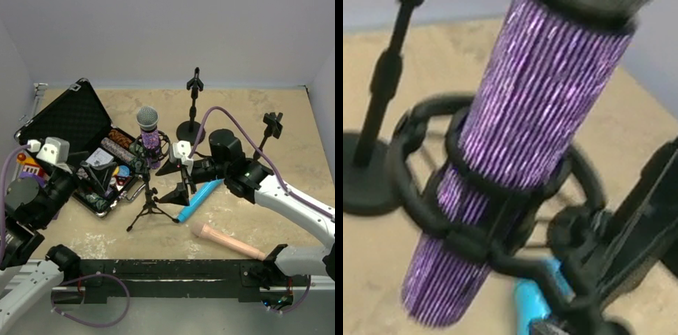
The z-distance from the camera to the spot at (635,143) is 34.2 inches.
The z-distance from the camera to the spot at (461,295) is 11.9 inches.
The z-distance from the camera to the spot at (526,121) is 9.0 inches.
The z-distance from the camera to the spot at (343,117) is 27.1 inches.
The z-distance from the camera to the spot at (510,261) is 9.5 inches.
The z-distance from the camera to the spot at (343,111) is 27.5 inches.
